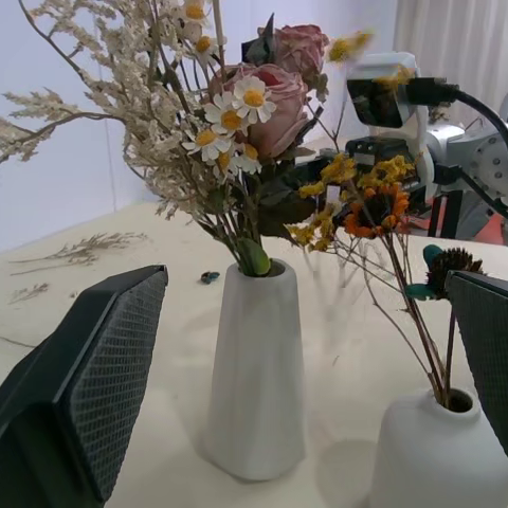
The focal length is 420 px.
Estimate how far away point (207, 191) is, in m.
0.217
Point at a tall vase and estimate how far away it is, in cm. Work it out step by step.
Position in the image: (254, 441)
Opposite edges: (214, 371), (302, 369)
Span in the image = sqrt((302 - 214)**2 + (371 - 369)**2) = 88 px
Actual span ~ 5.7 cm
Distance = focal length * actual span / span in the image = 420 * 5.7 / 88 = 27.2 cm
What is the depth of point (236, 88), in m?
0.190
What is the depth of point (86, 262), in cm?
63.6
